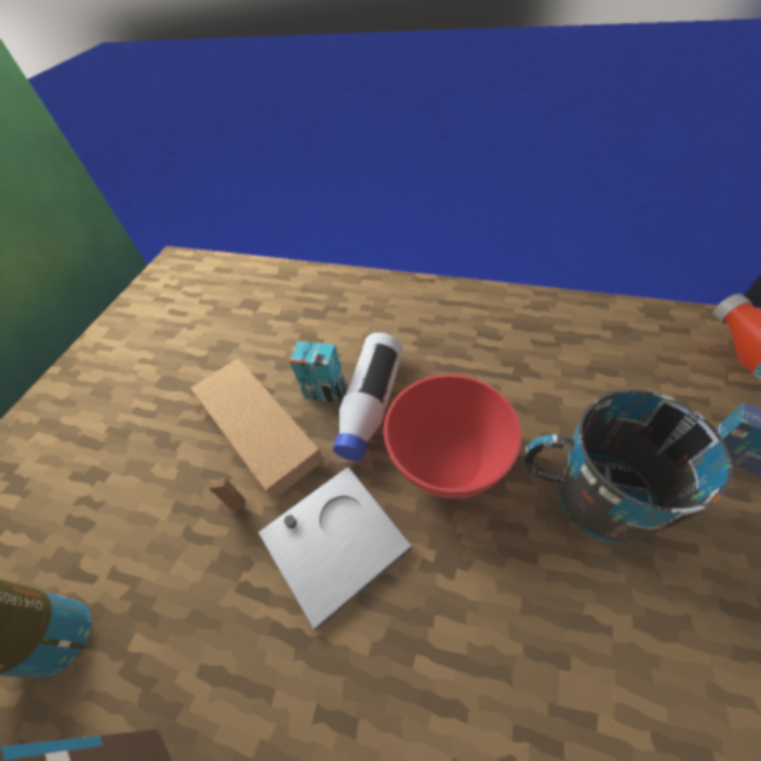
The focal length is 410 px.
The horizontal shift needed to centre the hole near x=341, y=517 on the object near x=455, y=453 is 0.114 m.
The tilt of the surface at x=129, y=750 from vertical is 0°.
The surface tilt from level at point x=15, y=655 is 90°.
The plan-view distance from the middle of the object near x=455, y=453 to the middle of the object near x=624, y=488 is 0.138 m.
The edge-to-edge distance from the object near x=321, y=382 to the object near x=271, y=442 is 0.028 m.
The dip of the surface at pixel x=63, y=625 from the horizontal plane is 90°.
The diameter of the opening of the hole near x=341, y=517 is 0.039 m.
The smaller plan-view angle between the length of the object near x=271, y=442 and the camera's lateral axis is 49°.
